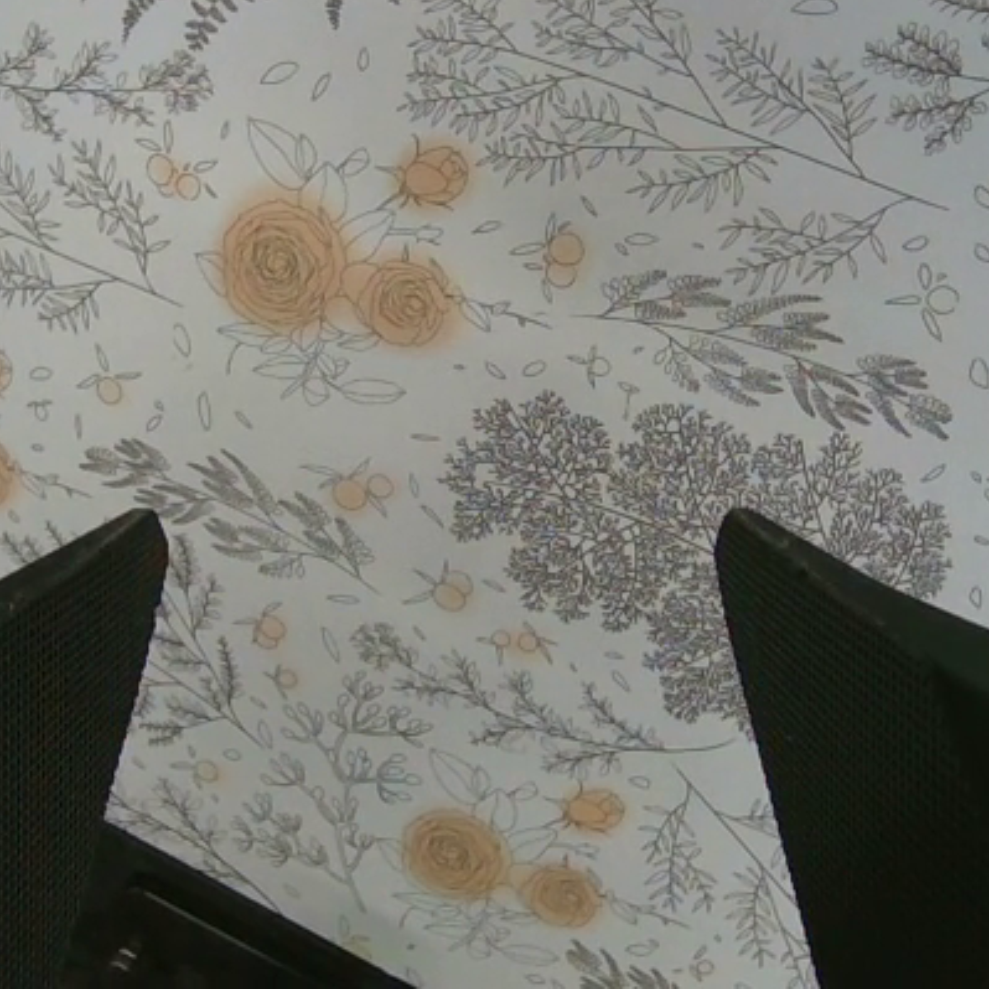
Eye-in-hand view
In this image, the depth of the floral fabric sheet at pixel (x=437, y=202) is roughly 11.5 inches.
